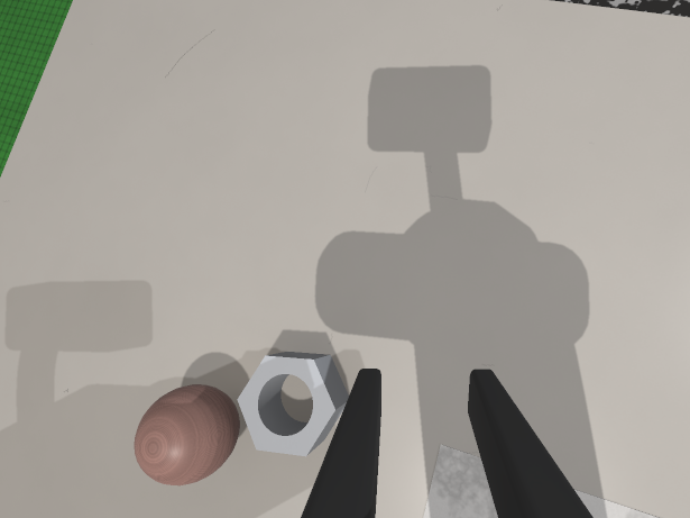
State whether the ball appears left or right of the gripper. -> left
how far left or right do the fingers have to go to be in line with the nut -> 6 centimeters to the left
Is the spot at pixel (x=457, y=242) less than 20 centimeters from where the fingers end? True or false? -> true
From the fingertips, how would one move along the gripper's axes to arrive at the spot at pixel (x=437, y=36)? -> 1 centimeter to the right, then 13 centimeters up, then 11 centimeters forward
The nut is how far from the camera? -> 16 centimeters
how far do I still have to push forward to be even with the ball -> 2 centimeters
